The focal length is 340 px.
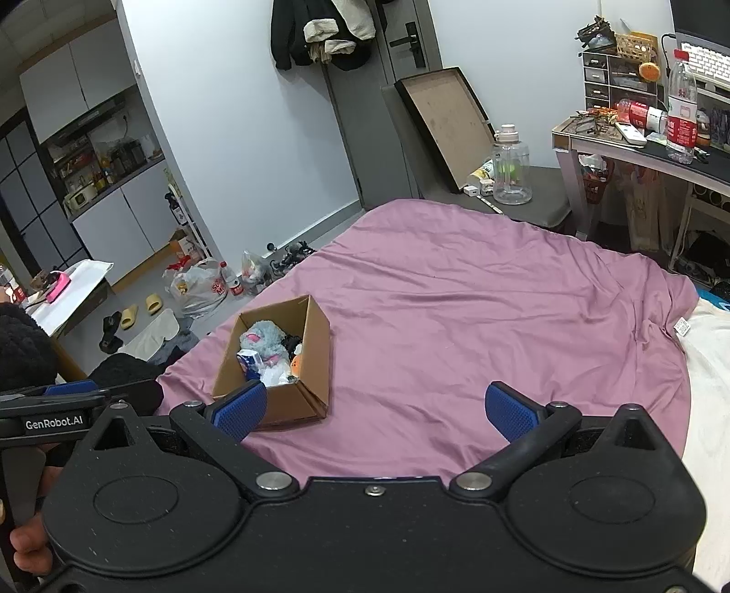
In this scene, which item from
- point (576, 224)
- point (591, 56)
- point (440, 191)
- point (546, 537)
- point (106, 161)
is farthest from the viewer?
point (106, 161)

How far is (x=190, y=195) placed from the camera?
1367 millimetres

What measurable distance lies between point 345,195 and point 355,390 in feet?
5.437

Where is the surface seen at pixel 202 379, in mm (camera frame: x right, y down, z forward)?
(-351, 158, 615)

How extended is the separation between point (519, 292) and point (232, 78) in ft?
5.099

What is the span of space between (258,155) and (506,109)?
116.3cm

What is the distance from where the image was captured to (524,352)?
1.552 feet

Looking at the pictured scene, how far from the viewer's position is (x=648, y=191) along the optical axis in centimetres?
67.1

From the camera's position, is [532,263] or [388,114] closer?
[532,263]

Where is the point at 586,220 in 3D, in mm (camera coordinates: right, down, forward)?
(609, -237, 828)

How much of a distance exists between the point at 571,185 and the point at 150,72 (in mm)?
1644

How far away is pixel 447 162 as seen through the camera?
3.198 feet

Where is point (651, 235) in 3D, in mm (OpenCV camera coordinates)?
(791, -190, 722)

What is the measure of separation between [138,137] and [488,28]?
2764 millimetres

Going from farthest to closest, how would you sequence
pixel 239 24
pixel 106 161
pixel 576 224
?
1. pixel 106 161
2. pixel 239 24
3. pixel 576 224

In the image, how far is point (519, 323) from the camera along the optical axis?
51.6 centimetres

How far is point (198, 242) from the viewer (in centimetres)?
174.2

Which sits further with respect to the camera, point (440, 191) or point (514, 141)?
point (440, 191)

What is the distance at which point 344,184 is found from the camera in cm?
192.6

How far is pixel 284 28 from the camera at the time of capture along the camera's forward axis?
1163 mm

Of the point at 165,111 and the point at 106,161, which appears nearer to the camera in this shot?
the point at 165,111

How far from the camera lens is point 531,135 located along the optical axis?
102.5cm

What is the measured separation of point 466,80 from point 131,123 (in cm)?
272.8
